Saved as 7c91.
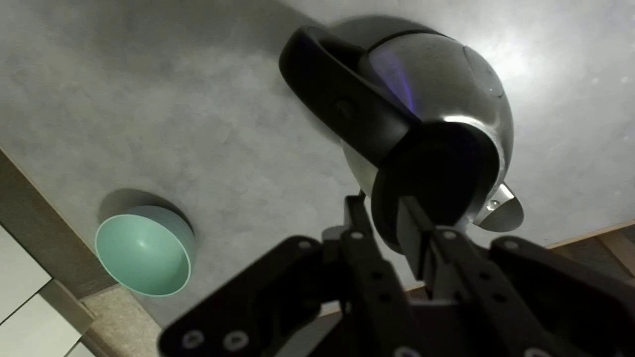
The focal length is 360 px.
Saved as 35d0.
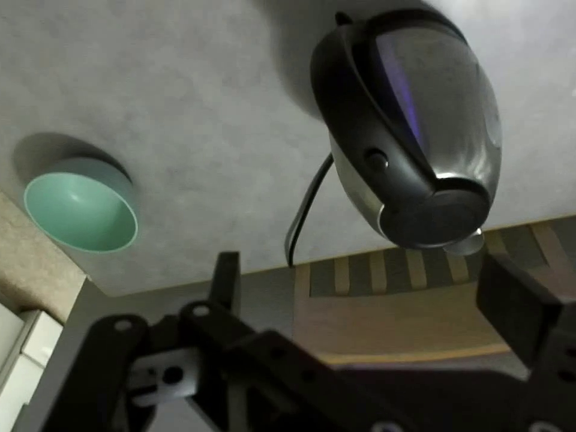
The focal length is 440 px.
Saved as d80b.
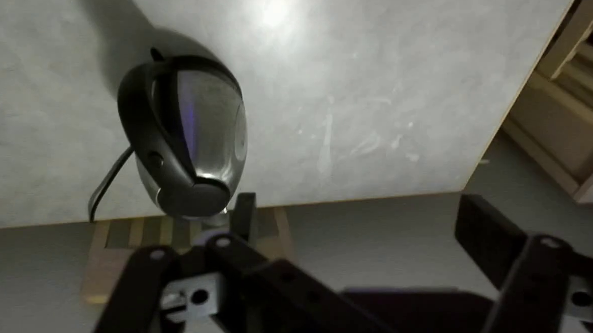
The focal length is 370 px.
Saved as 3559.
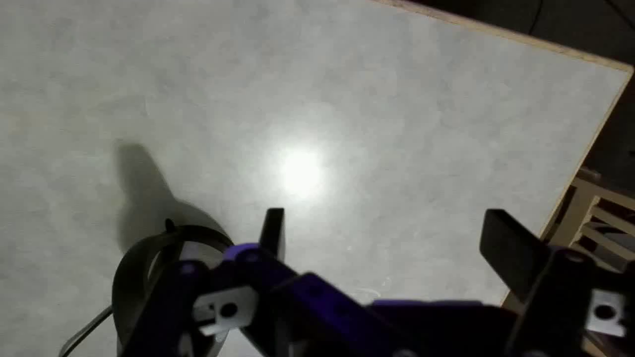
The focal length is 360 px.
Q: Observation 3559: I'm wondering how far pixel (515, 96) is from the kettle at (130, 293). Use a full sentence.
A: The straight-line distance between the kettle at (130, 293) and pixel (515, 96) is 23.0 inches.
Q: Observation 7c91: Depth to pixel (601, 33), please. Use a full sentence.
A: Relative to the camera, pixel (601, 33) sits at a depth of 15.4 inches.
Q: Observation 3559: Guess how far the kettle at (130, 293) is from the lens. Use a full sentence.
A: Relative to the camera, the kettle at (130, 293) sits at a depth of 15.4 inches.
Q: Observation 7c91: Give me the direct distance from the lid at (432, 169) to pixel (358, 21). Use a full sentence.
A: A string stretched from the lid at (432, 169) to pixel (358, 21) would measure 9.9 inches.
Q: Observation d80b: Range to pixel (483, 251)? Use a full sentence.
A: Along the camera's viewing axis, pixel (483, 251) is 5.5 inches out.
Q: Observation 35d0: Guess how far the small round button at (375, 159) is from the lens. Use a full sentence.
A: The distance from the camera to the small round button at (375, 159) comes out to 12.1 inches.
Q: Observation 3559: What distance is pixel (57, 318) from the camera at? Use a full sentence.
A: The distance between the lens and pixel (57, 318) is 25.3 inches.
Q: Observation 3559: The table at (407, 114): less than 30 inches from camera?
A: Yes.
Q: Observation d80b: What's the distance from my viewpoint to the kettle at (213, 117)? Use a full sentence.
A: As far as I can tell, the kettle at (213, 117) is 17.8 inches from the camera.
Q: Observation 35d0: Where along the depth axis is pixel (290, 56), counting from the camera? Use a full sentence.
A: Measured from the camera, pixel (290, 56) is 19.2 inches away.
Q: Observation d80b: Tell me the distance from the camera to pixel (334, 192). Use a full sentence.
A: The camera depth at pixel (334, 192) is 32.7 inches.
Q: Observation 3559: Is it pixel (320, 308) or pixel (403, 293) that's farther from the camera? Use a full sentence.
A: Of pixel (320, 308) and pixel (403, 293), the one farther from the camera is pixel (403, 293).
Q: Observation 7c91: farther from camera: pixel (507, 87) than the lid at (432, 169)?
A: Yes.
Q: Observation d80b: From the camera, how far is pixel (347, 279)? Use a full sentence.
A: From the lens, pixel (347, 279) is about 29.7 inches away.
